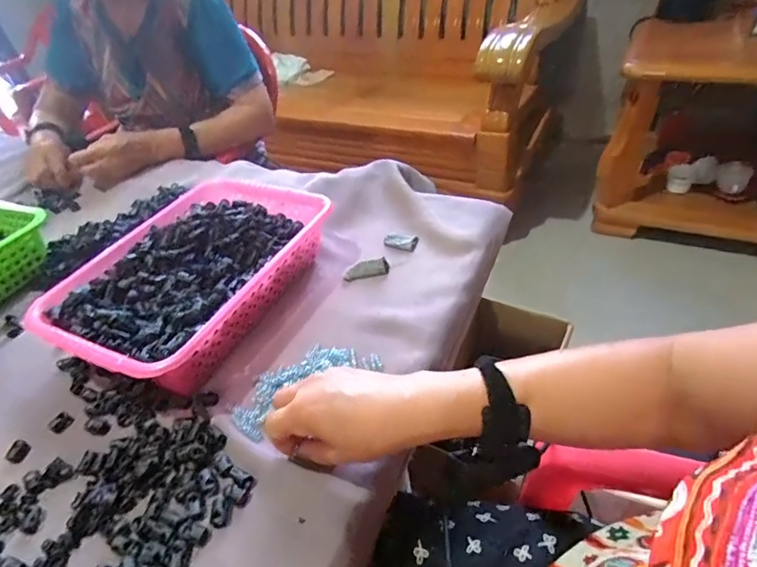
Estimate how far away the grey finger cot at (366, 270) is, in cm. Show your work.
Edges: (343, 275), (389, 266)
Real size ≈ 5.9 cm
Size in the image = sqrt((389 - 343)^2 + (275 - 266)^2) = 47 px
Focal length ≈ 480 px
Distance = focal length * real size / size in the image = 480 * 5.9 / 47 = 60.3 cm
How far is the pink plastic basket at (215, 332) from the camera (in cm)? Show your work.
Edges: (89, 363), (323, 196)
Real size ≈ 34.3 cm
Size in the image = sqrt((323 - 89)^2 + (363 - 196)^2) = 287 px
Distance = focal length * real size / size in the image = 480 * 34.3 / 287 = 57.4 cm
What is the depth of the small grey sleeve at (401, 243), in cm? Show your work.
Edges: (383, 240), (417, 244)
Real size ≈ 4.5 cm
Size in the image = sqrt((417 - 383)^2 + (244 - 240)^2) = 34 px
Distance = focal length * real size / size in the image = 480 * 4.5 / 34 = 63.5 cm
